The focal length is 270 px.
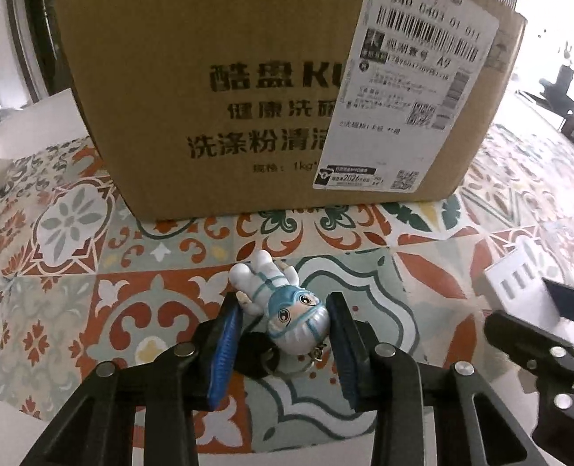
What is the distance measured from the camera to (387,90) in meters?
0.11

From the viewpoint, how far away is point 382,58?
0.10 metres

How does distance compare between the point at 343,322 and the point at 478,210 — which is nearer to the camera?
the point at 343,322

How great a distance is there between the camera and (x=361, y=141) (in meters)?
0.14

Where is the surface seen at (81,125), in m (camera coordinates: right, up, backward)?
(-0.280, 0.147, -0.269)

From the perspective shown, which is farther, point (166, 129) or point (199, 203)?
point (199, 203)

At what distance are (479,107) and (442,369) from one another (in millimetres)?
143

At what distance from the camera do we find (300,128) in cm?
12.5

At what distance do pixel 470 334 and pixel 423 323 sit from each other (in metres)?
0.03

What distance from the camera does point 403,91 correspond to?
11.2 cm

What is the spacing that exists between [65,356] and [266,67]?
0.611 ft

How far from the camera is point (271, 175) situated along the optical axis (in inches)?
5.82

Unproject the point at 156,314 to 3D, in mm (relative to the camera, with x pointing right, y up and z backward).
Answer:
(-70, -44, -130)

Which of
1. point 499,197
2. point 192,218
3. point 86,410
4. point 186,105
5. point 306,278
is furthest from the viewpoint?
point 499,197

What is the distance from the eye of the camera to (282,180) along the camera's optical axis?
0.500 ft

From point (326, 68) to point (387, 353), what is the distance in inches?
4.45

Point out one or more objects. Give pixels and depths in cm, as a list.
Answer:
- black key fob [256, 355]: 11.9 cm
- patterned tablecloth [66, 276]: 13.8 cm
- cardboard box [243, 99]: 10.9 cm
- shipping label [411, 86]: 11.0 cm

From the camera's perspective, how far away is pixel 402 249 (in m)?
0.16
